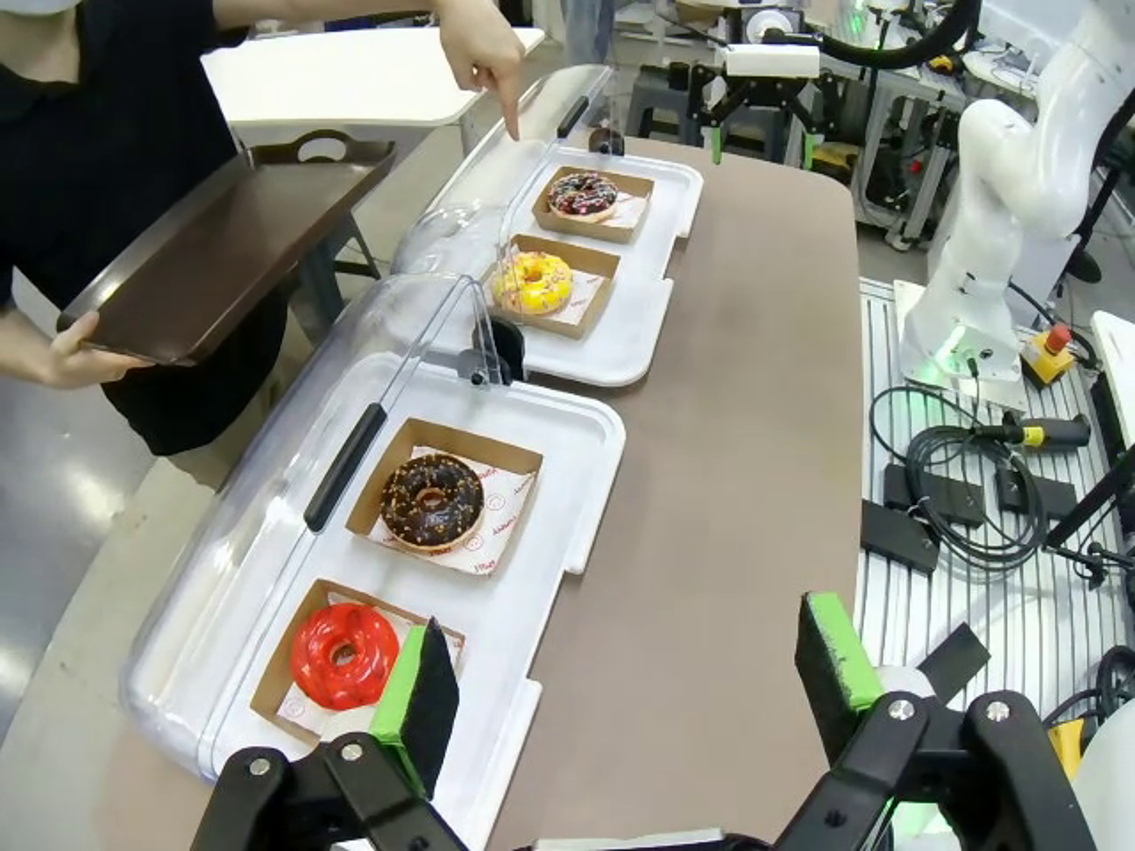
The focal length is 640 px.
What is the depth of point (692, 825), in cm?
42.0
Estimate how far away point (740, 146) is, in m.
2.430
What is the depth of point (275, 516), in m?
0.377
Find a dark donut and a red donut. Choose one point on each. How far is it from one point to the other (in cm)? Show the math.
Dark donut: pixel (431, 497), depth ≈ 55.7 cm
Red donut: pixel (344, 648), depth ≈ 47.8 cm
Difference across the image ≈ 13.1 cm
Depth difference = 55.7 - 47.8 = 7.9 cm
Distance = √(difference across the image² + depth difference²) = √(13.1² + 7.9²) = 15.3 cm
